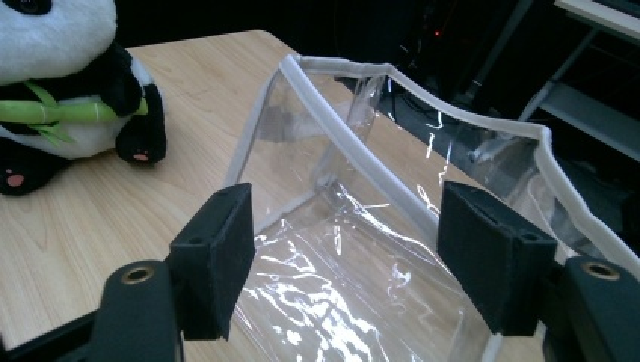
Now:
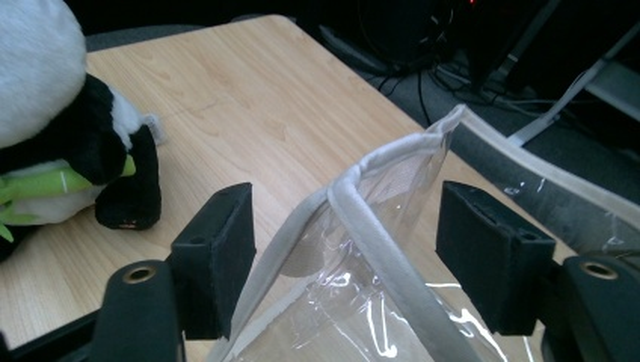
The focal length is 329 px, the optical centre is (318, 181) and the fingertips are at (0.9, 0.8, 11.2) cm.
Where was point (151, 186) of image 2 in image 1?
[159, 128]
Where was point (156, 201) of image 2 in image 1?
[162, 140]
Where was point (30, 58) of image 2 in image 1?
[84, 9]
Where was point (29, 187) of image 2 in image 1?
[72, 110]
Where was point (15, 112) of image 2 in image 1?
[72, 45]
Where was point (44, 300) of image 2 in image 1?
[78, 214]
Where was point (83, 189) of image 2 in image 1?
[109, 121]
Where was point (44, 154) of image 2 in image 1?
[84, 89]
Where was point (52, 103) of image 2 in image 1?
[94, 44]
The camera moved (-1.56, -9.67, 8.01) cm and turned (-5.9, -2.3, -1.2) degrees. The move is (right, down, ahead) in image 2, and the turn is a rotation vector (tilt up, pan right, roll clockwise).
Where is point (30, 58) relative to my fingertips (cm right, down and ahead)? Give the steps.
Same point in image 1: (84, 9)
Lens distortion: small
Corrected for the turn = (84, 9) rotated by (5.9, 2.3, 1.2) degrees = (94, -36)
Disparity in y = -36 - 58 = -94 px
Pixels from centre = -36 - 181 = -217 px
Depth = (focal length · move down - pixels from centre · move ahead) / disparity = (329 · (-9.67) - (-217) · 8.01) / (-94) = (-3181.43 - (-1738.17)) / (-94) = -1443.26 / (-94) = 15.4 cm
Right of the camera = (x - centre x) · depth / focal length = (30 - 318) · 15.4 / 329 = -13.5 cm
Down from the camera = (y - centre y) · depth / focal length = (58 - 181) · 15.4 / 329 = -5.8 cm
Offset = (right, down, depth) - fingertips = (-13.5, -5.8, 15.4) - (0.9, 0.8, 11.2) = (-14.4, -6.6, 4.2) cm
Between the fingers? no
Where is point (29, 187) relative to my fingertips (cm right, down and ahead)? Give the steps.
Same point in image 1: (72, 110)
Lens distortion: small
Corrected for the turn = (72, 110) rotated by (5.9, 2.3, 1.2) degrees = (87, 71)
Disparity in y = 71 - 187 = -116 px
Pixels from centre = 71 - 181 = -110 px
Depth = (focal length · move down - pixels from centre · move ahead) / disparity = (329 · (-9.67) - (-110) · 8.01) / (-116) = (-3181.43 - (-881.1)) / (-116) = -2300.33 / (-116) = 19.8 cm
Right of the camera ≈ -17.6 cm
Down from the camera ≈ 0.4 cm
Offset = (right, down, depth) - fingertips = (-17.6, 0.4, 19.8) - (0.9, 0.8, 11.2) = (-18.5, -0.4, 8.6) cm
Between the fingers? no
